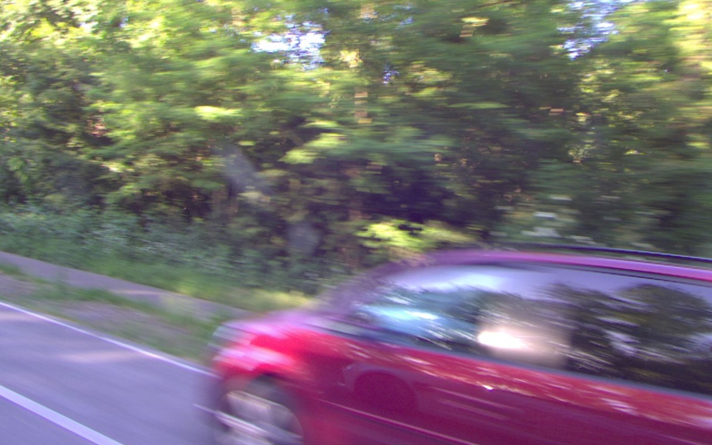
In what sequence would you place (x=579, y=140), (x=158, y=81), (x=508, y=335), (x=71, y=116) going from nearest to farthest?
(x=508, y=335) → (x=579, y=140) → (x=158, y=81) → (x=71, y=116)

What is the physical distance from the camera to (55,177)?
19.0m

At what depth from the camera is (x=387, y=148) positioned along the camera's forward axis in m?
9.47

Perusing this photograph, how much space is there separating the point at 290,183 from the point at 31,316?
374 inches

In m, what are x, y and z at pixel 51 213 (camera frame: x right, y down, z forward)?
(-8.85, -0.24, 16.25)

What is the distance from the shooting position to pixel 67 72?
17215 mm

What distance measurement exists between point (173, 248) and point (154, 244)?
795 millimetres

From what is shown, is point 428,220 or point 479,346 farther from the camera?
point 428,220

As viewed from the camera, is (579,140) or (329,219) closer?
(579,140)

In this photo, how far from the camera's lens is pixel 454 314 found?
4423mm

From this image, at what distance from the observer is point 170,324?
27.6 ft

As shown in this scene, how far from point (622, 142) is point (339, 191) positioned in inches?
234

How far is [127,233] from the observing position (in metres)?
14.6

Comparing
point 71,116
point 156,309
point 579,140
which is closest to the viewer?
point 156,309

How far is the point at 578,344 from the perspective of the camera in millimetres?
2881

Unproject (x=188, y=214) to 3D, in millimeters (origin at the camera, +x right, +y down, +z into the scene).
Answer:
(-5633, -250, 18708)

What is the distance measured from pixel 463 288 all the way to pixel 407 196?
34.3ft

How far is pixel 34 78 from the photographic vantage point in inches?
693

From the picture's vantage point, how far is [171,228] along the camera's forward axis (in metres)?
16.5

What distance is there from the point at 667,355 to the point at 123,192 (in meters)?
16.4

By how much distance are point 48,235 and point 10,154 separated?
5.42 metres

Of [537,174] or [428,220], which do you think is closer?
[537,174]

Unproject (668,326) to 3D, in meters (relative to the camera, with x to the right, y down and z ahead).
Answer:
(1.45, 0.47, 2.51)
